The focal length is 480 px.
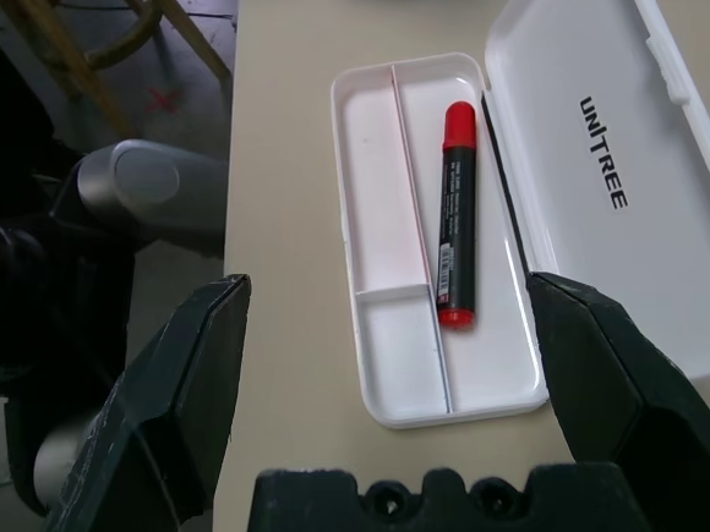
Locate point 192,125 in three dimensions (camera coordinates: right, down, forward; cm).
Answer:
(-43.2, -37.4, 127.7)

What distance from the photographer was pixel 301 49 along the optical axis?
0.31 meters

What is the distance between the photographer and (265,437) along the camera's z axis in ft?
0.76

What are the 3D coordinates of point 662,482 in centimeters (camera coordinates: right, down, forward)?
(4.8, 3.4, 7.5)

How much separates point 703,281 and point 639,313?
27 millimetres

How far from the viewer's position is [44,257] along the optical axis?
35.1 centimetres

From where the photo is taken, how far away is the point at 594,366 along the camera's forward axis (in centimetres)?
8.9

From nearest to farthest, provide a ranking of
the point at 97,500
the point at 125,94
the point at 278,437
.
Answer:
the point at 97,500 < the point at 278,437 < the point at 125,94

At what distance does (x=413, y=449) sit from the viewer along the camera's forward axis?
221mm

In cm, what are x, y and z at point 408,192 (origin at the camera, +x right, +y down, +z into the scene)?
(2.9, -4.0, 26.2)

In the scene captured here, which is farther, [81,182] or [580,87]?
[81,182]

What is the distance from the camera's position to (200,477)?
8.5 centimetres

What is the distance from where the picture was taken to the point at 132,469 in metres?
0.07

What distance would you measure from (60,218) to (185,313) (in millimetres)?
371

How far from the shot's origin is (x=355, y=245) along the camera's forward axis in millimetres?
256

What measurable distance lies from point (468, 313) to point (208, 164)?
35.5 cm

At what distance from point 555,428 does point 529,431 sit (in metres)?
0.01

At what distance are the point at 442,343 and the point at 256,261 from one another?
108 mm

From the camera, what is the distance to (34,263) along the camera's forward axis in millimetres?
341

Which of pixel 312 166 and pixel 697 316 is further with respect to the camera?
pixel 312 166

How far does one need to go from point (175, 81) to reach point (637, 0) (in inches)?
54.16

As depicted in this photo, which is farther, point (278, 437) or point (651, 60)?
point (278, 437)

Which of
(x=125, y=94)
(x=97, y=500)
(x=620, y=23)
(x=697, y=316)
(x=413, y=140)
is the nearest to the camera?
(x=97, y=500)
